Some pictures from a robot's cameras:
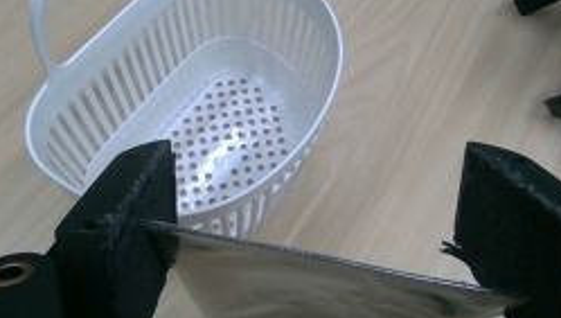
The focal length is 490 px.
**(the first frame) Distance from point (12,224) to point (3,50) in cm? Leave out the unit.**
13

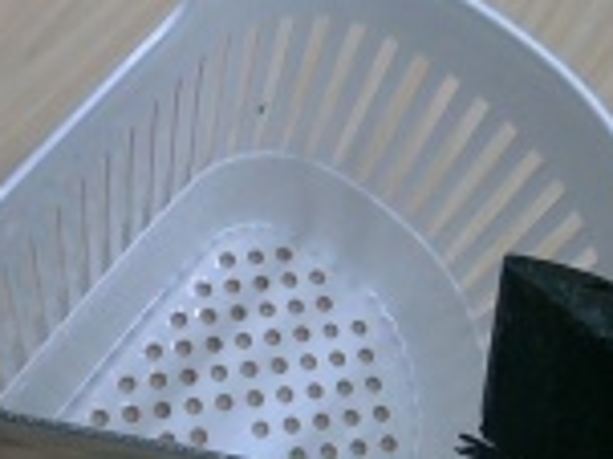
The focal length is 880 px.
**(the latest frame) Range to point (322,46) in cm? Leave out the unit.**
21

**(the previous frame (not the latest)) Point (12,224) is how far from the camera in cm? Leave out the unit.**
29

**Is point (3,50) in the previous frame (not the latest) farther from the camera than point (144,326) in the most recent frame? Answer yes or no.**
yes

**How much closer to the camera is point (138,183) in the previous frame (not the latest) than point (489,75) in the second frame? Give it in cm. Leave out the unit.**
11

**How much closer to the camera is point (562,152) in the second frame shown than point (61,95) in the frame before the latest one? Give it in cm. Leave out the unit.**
4

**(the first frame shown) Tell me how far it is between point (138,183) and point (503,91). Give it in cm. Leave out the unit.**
34

